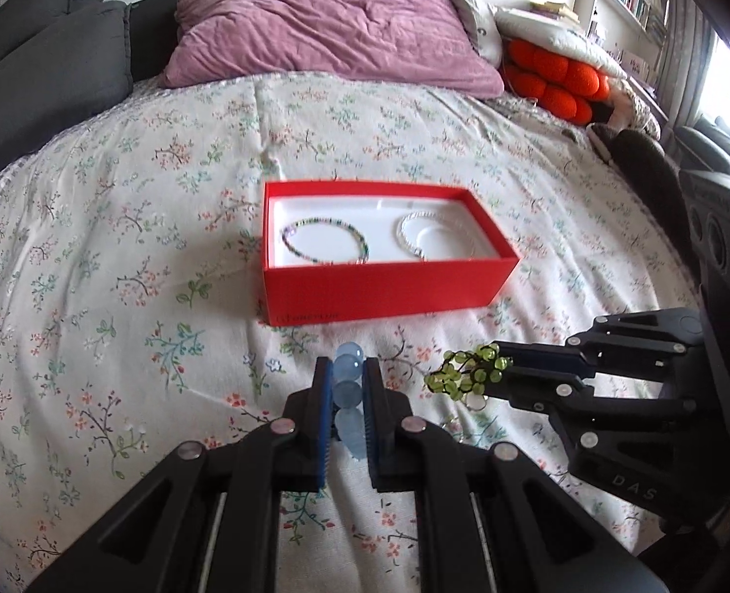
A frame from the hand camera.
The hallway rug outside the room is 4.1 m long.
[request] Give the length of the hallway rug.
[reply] 4.1 m
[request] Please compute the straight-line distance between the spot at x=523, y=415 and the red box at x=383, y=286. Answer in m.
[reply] roughly 0.142 metres
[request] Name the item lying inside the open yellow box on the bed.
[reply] The box is red; it holds bracelets.
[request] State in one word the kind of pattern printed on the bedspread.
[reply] Floral
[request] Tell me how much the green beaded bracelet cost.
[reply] I can't tell its price from the photo.
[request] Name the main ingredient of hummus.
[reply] Chickpeas
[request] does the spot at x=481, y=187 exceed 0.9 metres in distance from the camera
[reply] nope
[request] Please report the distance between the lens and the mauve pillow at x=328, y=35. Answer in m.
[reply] roughly 0.455 metres
